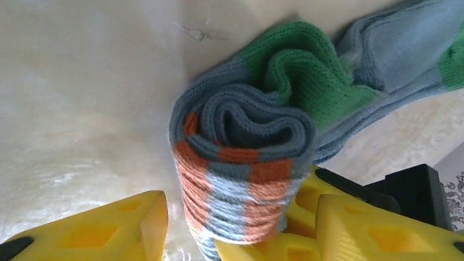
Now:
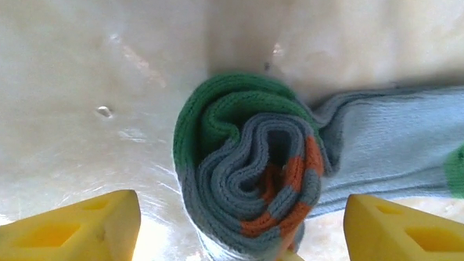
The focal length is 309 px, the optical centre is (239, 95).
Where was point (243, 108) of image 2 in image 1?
moved
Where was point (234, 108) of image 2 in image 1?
moved
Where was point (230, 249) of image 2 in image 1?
moved
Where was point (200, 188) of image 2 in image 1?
moved
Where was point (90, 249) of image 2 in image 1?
on the gripper
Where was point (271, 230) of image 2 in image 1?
moved
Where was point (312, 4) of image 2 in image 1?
out of view
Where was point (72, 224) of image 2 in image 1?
on the gripper
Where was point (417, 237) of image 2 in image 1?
on the gripper
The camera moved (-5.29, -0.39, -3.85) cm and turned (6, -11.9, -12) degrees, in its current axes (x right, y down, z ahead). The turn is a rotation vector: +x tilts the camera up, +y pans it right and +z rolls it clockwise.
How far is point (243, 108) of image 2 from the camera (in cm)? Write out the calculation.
Same point in image 1: it moved, so can't triangulate
Estimated depth ≈ 9.3 cm
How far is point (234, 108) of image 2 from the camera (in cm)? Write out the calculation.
Same point in image 1: it moved, so can't triangulate
Estimated depth ≈ 9.2 cm
